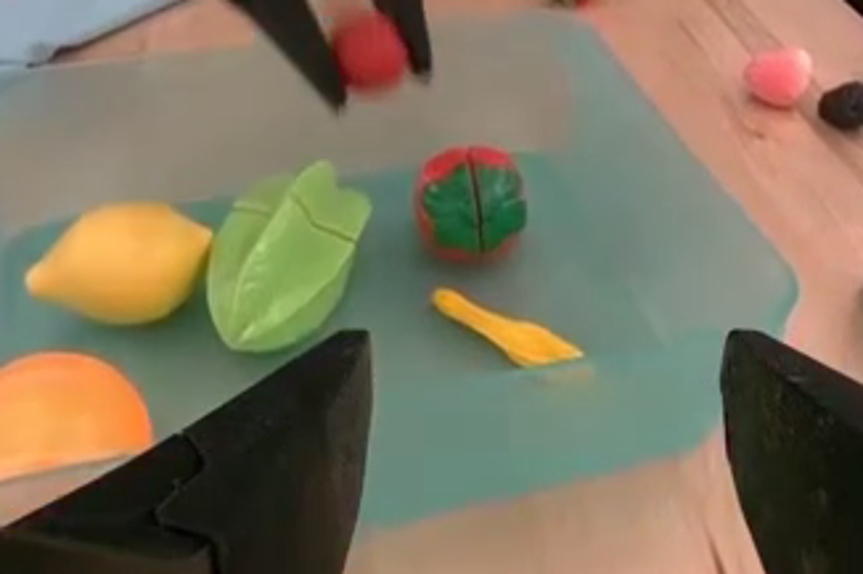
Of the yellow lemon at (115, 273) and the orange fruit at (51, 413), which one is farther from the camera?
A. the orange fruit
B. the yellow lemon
B
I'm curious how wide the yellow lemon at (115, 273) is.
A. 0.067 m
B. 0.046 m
B
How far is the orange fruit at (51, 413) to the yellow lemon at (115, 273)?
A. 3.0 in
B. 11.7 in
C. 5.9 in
A
